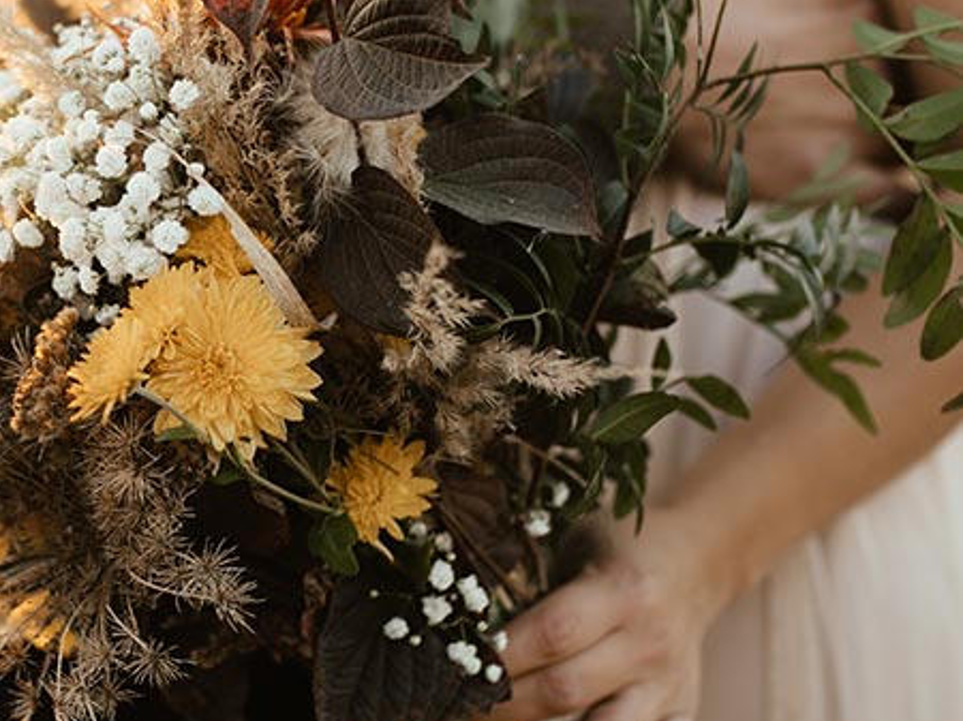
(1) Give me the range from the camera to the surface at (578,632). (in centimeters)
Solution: Around 86.9 cm
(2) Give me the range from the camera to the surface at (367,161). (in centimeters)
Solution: Around 71.7 cm
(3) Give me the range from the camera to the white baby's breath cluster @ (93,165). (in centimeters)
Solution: Around 71.4 cm
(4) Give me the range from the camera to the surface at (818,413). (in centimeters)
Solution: Around 95.1 cm
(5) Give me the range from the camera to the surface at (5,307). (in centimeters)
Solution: Around 76.1 cm
